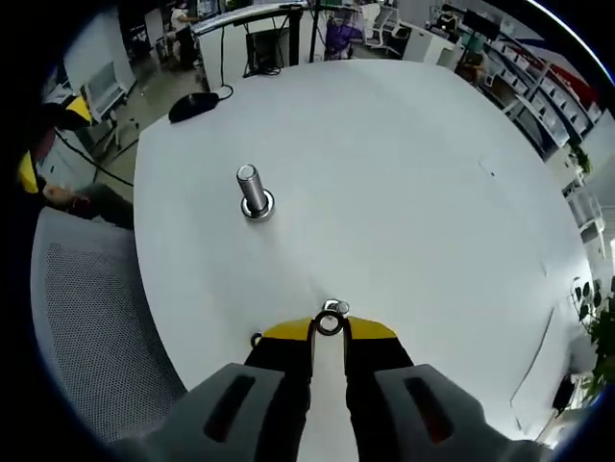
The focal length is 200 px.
Please tell me whether point (190,83) or the white table at (404,164) is farther from the camera.
Point (190,83) is more distant.
From the camera, how far is the black mouse at (195,104)?
Roughly 276mm.
Along the viewing direction, how far away is the thick threaded stud at (253,191)?
Roughly 171mm from the viewpoint.
